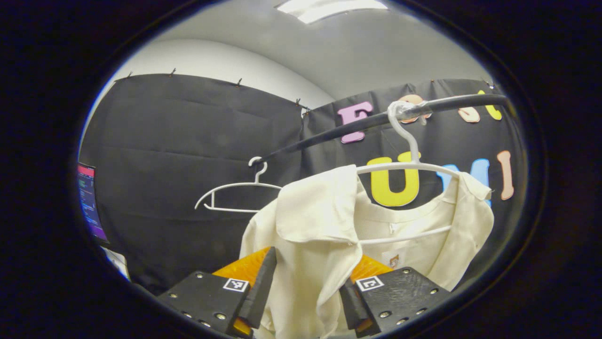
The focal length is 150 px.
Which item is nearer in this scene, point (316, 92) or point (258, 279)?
point (258, 279)

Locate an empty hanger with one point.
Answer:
(237,193)

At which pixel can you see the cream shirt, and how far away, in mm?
(329, 244), 108 mm

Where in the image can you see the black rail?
(357, 127)

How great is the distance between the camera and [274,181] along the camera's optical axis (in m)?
1.061

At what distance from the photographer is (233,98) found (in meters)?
0.957

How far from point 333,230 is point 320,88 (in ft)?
9.886

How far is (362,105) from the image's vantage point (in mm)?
940

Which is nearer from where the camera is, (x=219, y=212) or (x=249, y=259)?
(x=249, y=259)

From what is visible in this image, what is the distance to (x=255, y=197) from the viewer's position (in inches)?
37.42

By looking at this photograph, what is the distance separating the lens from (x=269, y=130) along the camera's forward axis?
1119mm

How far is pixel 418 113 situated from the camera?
0.147 m

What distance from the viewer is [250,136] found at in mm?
1015

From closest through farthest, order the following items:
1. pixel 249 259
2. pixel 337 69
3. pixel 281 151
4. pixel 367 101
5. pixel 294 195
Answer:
pixel 249 259 < pixel 294 195 < pixel 281 151 < pixel 367 101 < pixel 337 69

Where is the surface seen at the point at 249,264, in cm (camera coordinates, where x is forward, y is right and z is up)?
(9.0, -3.9, -8.2)

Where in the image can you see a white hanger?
(409, 165)

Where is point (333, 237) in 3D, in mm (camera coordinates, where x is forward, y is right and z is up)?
(97, 24, -54)

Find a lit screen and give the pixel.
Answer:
[89,200]

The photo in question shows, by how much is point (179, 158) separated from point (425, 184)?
4.405 feet

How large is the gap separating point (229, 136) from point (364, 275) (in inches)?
41.22

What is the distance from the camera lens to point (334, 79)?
2.183m
